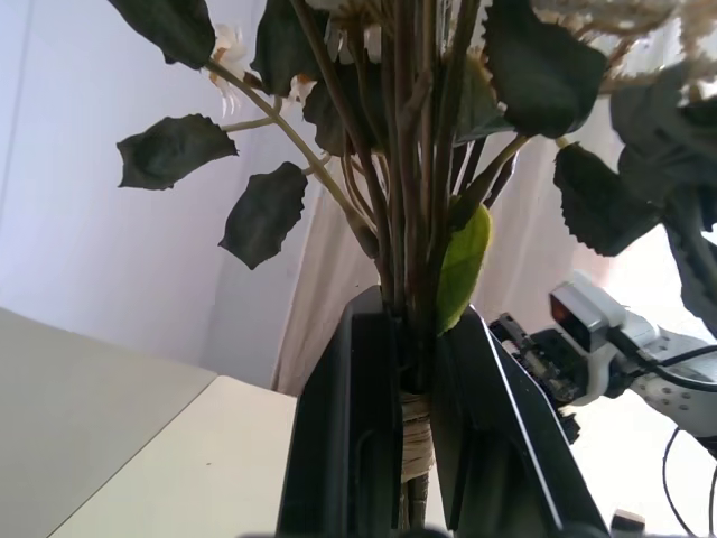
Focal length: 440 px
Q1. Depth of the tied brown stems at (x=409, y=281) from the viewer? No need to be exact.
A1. Somewhere near 3 inches.

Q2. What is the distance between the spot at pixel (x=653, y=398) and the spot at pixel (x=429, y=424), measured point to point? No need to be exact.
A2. The distance is about 13 inches.

